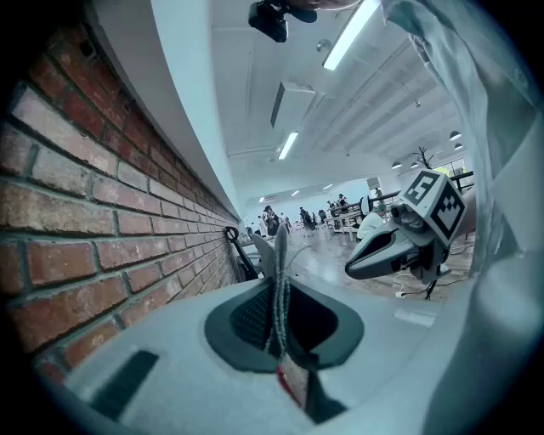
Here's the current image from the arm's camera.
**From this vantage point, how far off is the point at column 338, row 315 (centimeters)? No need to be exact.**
5 cm, roughly.

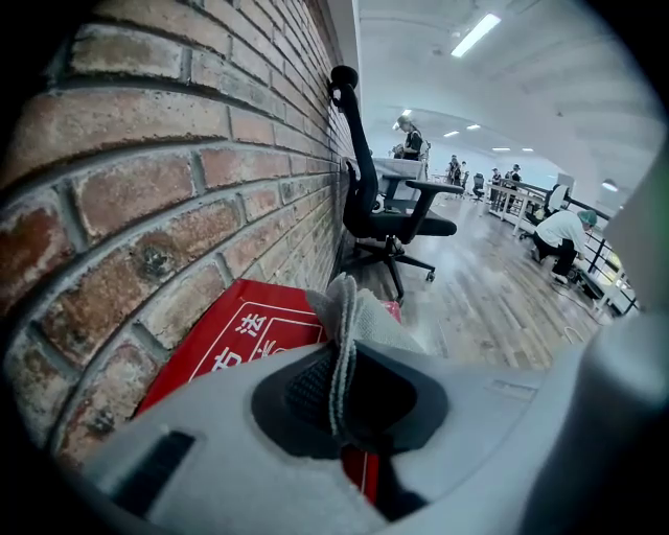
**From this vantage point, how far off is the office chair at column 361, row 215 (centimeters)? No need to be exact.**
76 cm, roughly.

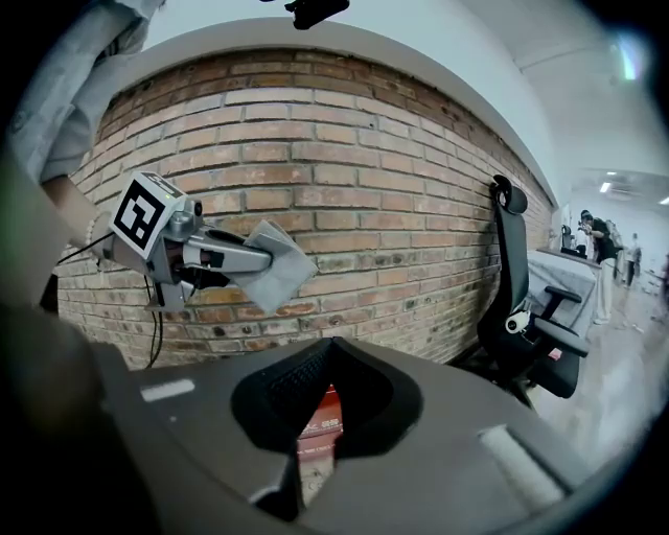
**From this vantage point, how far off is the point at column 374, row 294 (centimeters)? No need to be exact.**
49 cm, roughly.

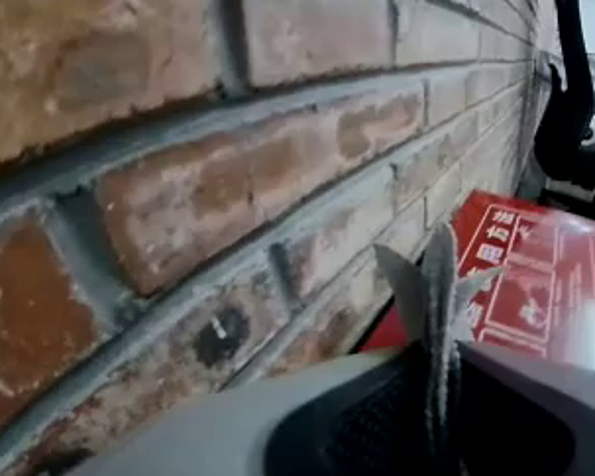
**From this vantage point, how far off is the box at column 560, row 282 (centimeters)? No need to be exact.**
19 cm, roughly.

